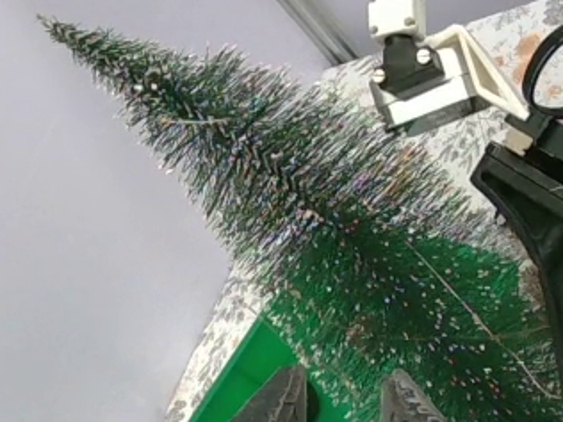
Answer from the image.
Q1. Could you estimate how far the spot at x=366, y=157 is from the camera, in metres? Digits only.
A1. 0.284

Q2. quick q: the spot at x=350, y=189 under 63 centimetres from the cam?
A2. Yes

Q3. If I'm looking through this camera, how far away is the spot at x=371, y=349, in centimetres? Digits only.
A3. 29.4

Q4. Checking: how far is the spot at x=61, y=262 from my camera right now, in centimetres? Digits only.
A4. 74.5

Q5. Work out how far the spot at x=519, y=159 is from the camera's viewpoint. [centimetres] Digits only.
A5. 24.7

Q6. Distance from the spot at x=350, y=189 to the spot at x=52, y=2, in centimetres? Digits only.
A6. 59.3

